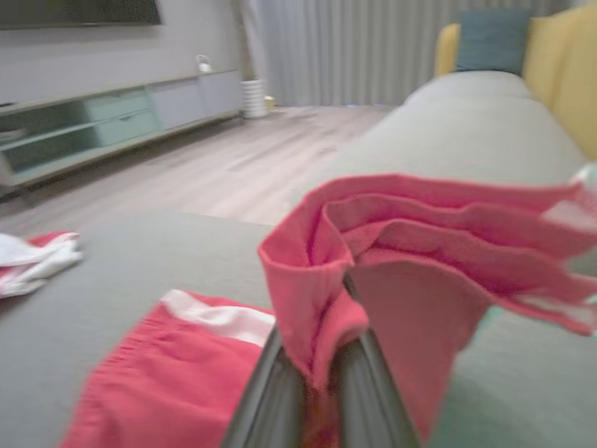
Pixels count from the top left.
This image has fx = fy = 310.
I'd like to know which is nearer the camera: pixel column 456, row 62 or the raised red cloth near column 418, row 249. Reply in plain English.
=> It looks like the raised red cloth near column 418, row 249 is nearer.
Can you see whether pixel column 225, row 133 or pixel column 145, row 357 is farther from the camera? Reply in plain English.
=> Pixel column 225, row 133 is the more distant one.
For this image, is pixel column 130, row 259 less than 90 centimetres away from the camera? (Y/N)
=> Y
